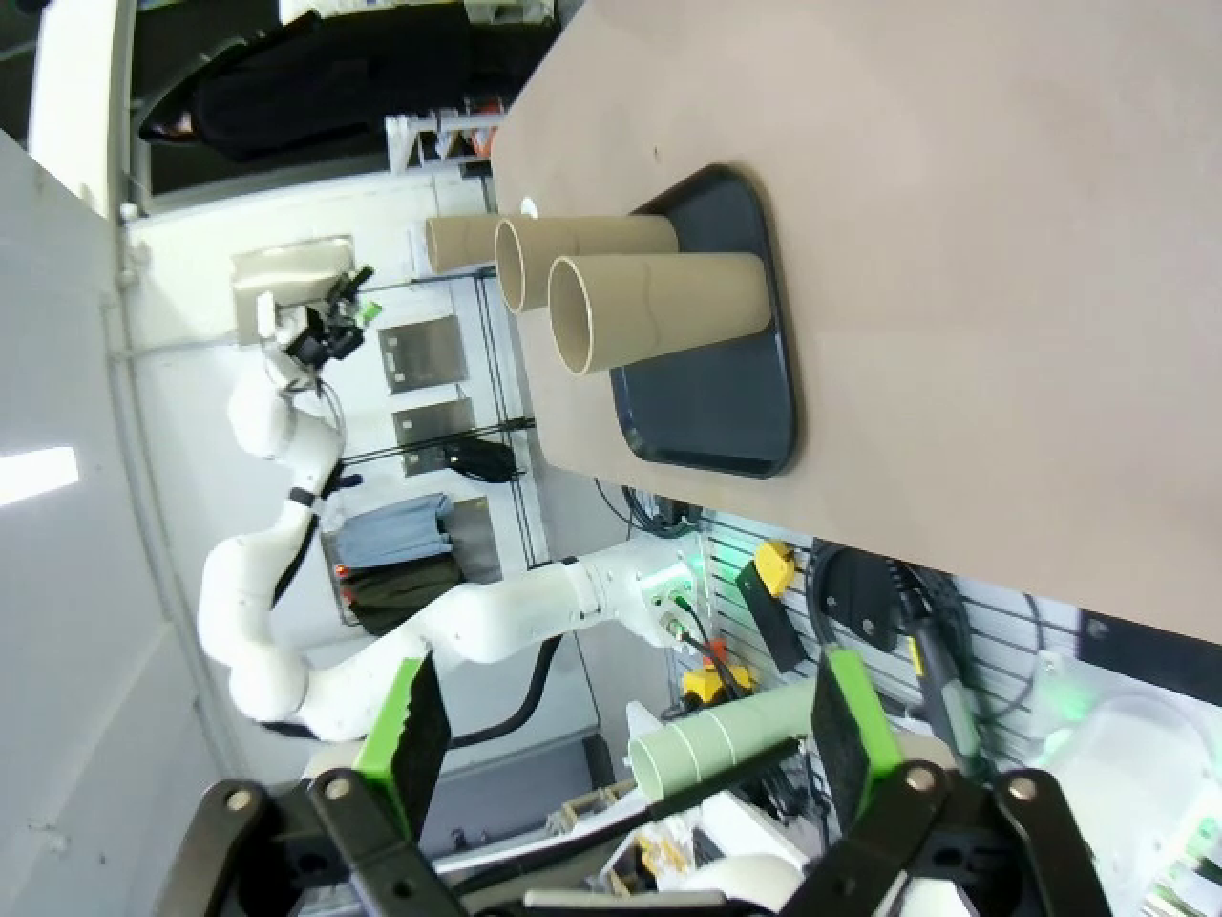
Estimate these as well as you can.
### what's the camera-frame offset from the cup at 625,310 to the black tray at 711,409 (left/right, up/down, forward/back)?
right: 8.4 cm, down: 4.9 cm, forward: 19.0 cm

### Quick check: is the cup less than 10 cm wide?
yep

